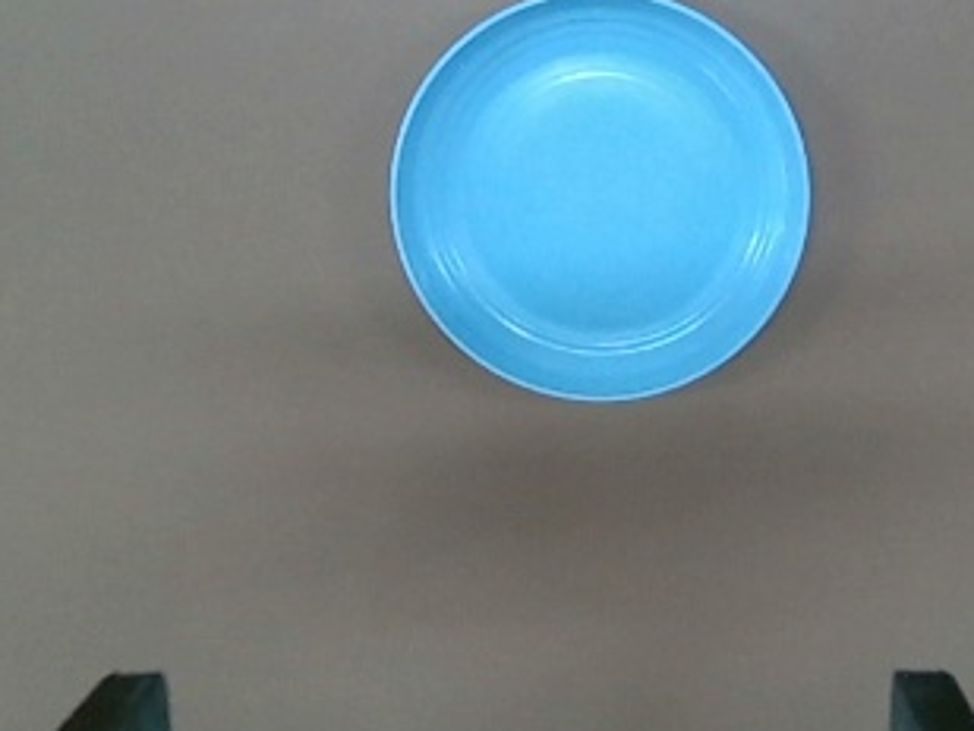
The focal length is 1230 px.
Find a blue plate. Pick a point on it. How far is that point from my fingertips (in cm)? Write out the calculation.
Where the fingertips would meet: pixel (535, 699), depth ≈ 16.4 cm
Blue plate: pixel (597, 162), depth ≈ 59.6 cm
Forward = object depth - fingertip depth = 59.6 - 16.4 = 43.2 cm
Right of the fingertips ≈ 0.3 cm
Down from the fingertips ≈ -9.9 cm
Total distance = √(forward² + right² + down²) = √(43.2² + 0.3² + (-9.9)²) = 44.3 cm
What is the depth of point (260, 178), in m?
0.605
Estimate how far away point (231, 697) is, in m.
0.656
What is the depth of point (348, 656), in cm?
65.0
